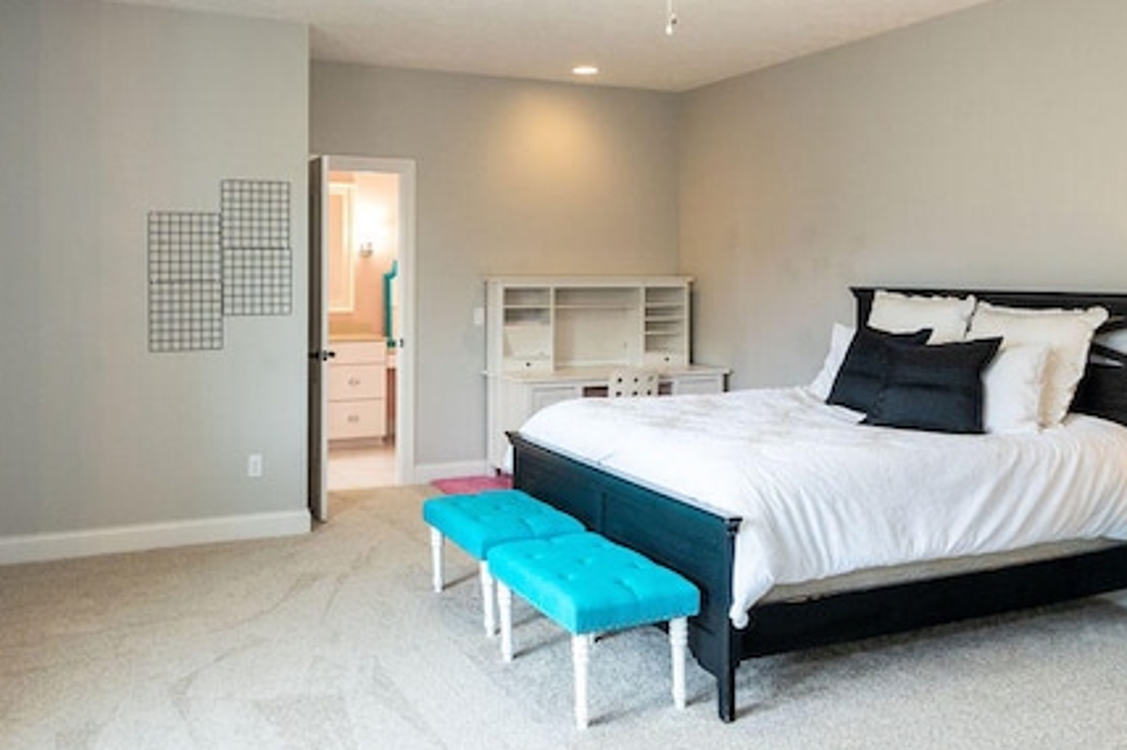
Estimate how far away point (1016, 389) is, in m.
3.980
